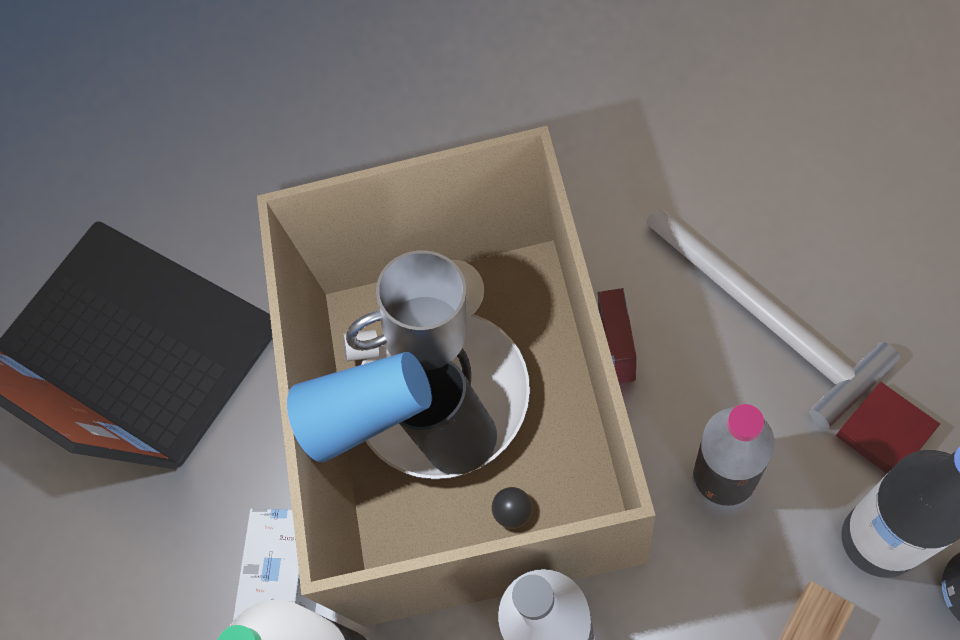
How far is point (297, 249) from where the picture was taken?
1057 millimetres

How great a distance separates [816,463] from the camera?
3.297 ft

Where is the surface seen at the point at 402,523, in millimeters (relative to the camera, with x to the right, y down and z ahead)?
(-83, 219, 1033)

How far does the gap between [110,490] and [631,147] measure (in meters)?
0.740

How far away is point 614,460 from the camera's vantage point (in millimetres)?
990

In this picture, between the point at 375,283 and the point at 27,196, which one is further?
the point at 27,196

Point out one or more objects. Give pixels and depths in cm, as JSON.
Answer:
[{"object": "box", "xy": [887, 428], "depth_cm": 98.9}]

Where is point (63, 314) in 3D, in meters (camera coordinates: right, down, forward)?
(-0.514, -0.007, 1.186)

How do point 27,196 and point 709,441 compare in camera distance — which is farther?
point 27,196

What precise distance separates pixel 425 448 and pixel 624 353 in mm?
231

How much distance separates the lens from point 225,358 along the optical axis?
113.3 cm

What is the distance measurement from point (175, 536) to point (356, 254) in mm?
372

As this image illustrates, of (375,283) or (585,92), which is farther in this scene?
(585,92)

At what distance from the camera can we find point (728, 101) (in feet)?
3.943

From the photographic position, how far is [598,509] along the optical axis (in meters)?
1.012

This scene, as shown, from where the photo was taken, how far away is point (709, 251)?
109.4 cm

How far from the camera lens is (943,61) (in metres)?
1.185

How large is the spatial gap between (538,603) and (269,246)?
448mm
